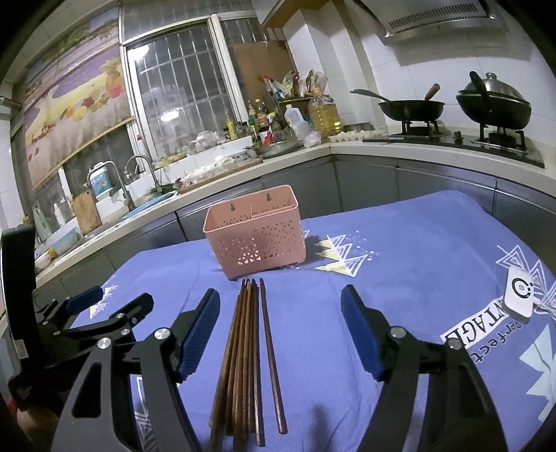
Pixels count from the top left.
* **wooden chopsticks position in the image:** (x=248, y=351)
* **sensor-to-pink utensil basket distance (cm):** 34.7
